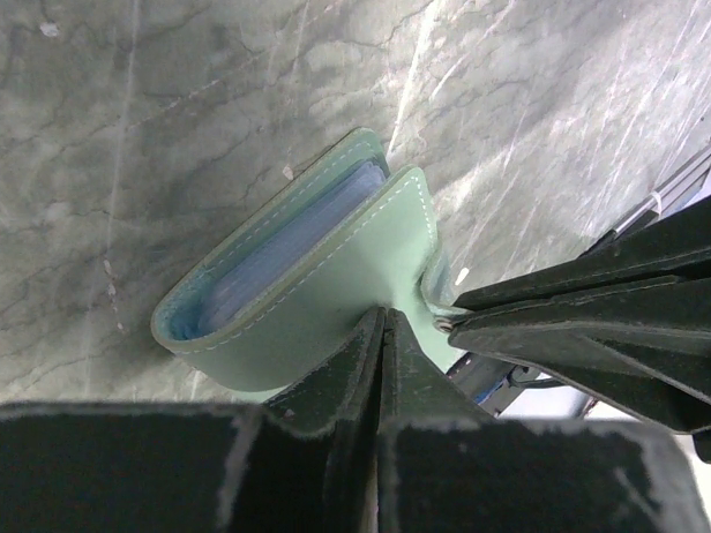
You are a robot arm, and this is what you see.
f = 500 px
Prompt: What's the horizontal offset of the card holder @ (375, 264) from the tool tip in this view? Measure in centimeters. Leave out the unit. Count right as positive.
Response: -0.2

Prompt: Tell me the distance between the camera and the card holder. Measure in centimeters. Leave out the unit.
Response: 13.3

